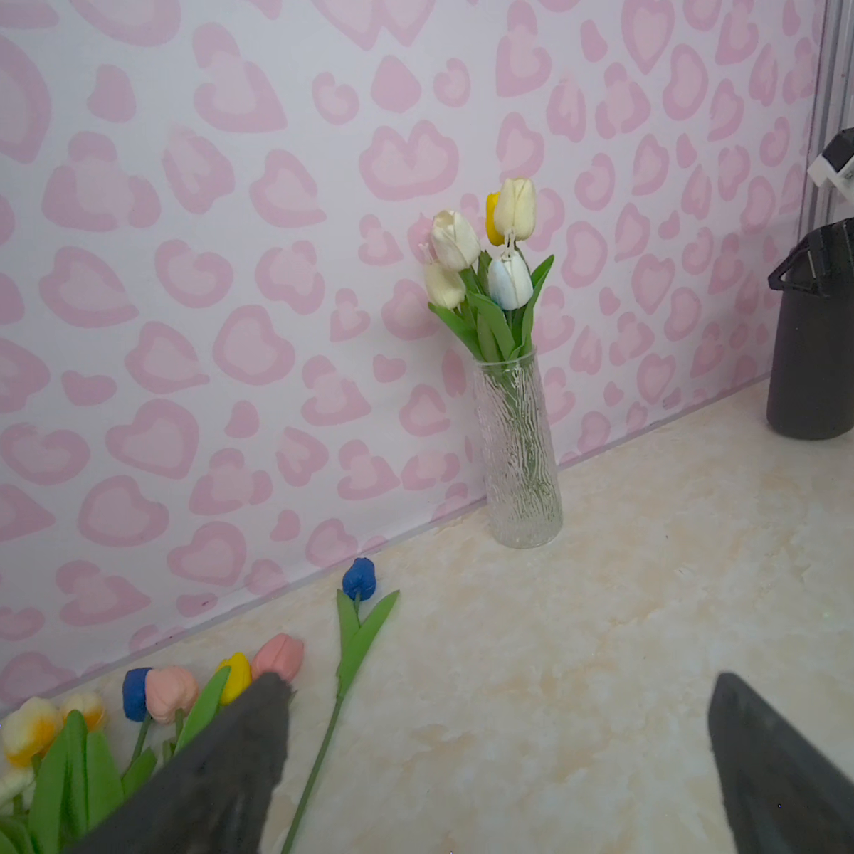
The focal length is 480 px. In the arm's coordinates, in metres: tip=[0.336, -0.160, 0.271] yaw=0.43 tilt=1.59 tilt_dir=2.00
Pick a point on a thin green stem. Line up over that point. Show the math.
Thin green stem: pixel (294, 825)
Spot straight below the gripper: below the picture
Gap right in the picture ≈ -0.172 m
Gap up in the picture ≈ 0.122 m
Picture right, in the arm's axes = (cos(yaw), sin(yaw)) = (cos(0.43), sin(0.43)) = (0.909, 0.417)
Picture up, in the arm's axes = (-sin(yaw), cos(yaw)) = (-0.417, 0.909)
Move = gap right · picture right + gap up · picture up = -0.172 · (0.909, 0.417) + 0.122 · (-0.417, 0.909) = (-0.207, 0.039) m
New position = tip + move = (0.336, -0.160) + (-0.207, 0.039) = (0.129, -0.121) m
Length of the move = √((-0.207)² + 0.039²) = 0.211 m
Lined up to begin with (within 0.02 m)? 0.211 ≥ 0.02, so no
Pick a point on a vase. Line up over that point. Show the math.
Vase: pixel (508, 389)
Spot straight below the gripper: below the picture
Gap right in the picture ≈ 0.008 m
Gap up in the picture ≈ 0.362 m
Picture right, in the arm's axes = (cos(yaw), sin(yaw)) = (cos(0.43), sin(0.43)) = (0.909, 0.417)
Picture up, in the arm's axes = (-sin(yaw), cos(yaw)) = (-0.417, 0.909)
Move = gap right · picture right + gap up · picture up = 0.008 · (0.909, 0.417) + 0.362 · (-0.417, 0.909) = (-0.144, 0.332) m
New position = tip + move = (0.336, -0.160) + (-0.144, 0.332) = (0.192, 0.172) m
Length of the move = √((-0.144)² + 0.332²) = 0.362 m
Lined up to begin with (within 0.02 m)? 0.362 ≥ 0.02, so no
